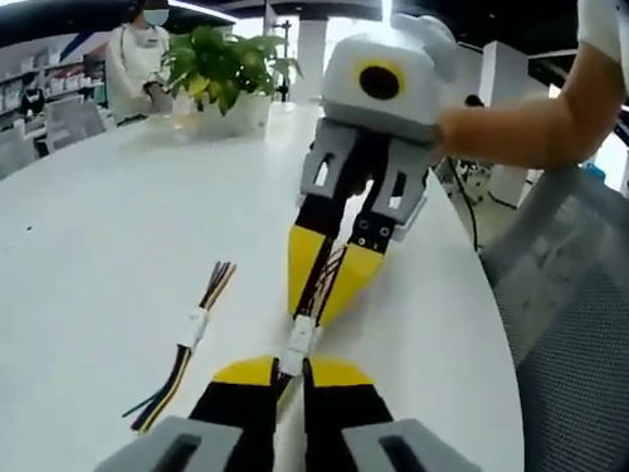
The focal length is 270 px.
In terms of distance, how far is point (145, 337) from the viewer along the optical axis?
0.15m

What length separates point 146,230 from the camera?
25.7 cm

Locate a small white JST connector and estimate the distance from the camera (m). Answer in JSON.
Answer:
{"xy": [297, 345], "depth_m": 0.127}

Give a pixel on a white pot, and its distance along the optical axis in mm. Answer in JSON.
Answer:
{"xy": [252, 115], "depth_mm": 641}

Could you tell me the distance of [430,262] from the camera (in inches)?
10.71

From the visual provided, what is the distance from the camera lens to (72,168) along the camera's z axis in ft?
1.40

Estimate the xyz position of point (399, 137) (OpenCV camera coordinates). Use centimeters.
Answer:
(5.7, -6.4, 16.1)

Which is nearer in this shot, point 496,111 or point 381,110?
point 381,110

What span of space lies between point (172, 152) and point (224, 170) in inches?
7.66

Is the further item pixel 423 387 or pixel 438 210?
pixel 438 210

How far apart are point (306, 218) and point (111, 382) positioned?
16.6 centimetres

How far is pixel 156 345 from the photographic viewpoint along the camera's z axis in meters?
0.15

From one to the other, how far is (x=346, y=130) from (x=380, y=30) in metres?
0.07

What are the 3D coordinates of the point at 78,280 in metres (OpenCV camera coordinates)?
(-0.221, 0.043, 0.175)

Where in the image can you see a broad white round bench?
[58, 285]

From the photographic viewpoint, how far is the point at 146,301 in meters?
0.18

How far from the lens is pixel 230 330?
0.565 ft

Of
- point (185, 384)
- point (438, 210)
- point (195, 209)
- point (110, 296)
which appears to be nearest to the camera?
point (185, 384)

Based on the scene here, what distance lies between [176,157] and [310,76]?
4843mm

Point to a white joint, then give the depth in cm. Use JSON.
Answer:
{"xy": [186, 340], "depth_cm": 14.9}

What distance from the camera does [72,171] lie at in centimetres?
40.6
